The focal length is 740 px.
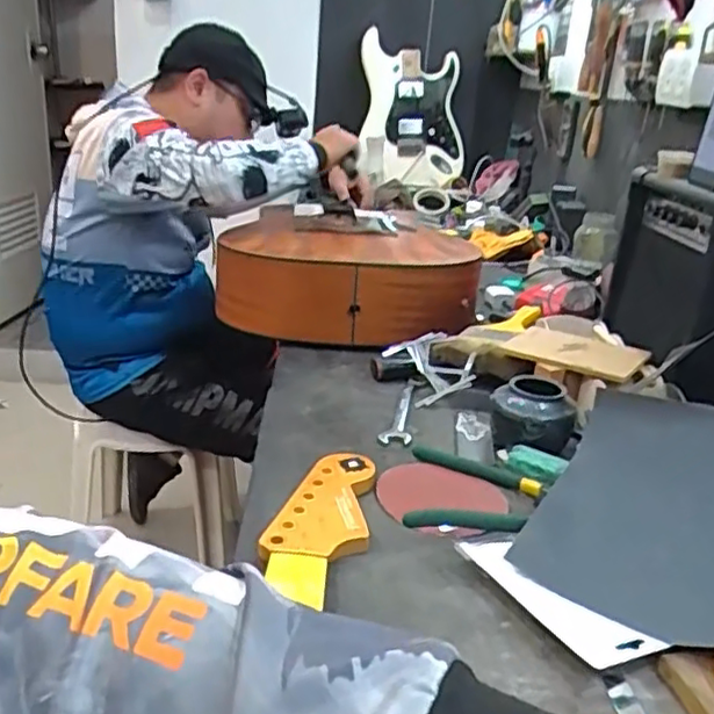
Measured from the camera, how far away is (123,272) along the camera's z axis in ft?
4.247

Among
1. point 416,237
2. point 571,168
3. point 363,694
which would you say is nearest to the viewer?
point 363,694

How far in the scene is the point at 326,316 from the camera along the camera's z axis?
3.561ft

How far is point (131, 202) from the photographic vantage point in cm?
118.2

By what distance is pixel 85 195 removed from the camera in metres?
1.231

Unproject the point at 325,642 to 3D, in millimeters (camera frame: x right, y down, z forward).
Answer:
(-10, 89, 227)

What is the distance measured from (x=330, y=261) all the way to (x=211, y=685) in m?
0.832

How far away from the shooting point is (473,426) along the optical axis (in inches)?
32.33

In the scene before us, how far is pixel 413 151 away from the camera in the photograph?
2224mm

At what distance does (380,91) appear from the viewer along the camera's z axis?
208.0 cm

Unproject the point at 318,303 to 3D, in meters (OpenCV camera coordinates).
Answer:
(-0.056, -0.076, 1.064)

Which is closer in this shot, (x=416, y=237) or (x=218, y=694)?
(x=218, y=694)

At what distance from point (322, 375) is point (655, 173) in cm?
47.2

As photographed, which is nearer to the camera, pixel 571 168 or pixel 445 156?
pixel 571 168

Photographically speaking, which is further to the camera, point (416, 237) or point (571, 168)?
point (571, 168)

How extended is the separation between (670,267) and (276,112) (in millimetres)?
822

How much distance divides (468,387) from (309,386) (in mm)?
193

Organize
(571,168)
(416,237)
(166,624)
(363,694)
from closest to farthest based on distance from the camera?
(363,694), (166,624), (416,237), (571,168)

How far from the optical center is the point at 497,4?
6.760 feet

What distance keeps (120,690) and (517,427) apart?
59.0 centimetres

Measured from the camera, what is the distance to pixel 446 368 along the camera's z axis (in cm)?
92.1

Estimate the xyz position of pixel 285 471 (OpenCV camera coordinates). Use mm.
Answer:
(-67, 108, 685)
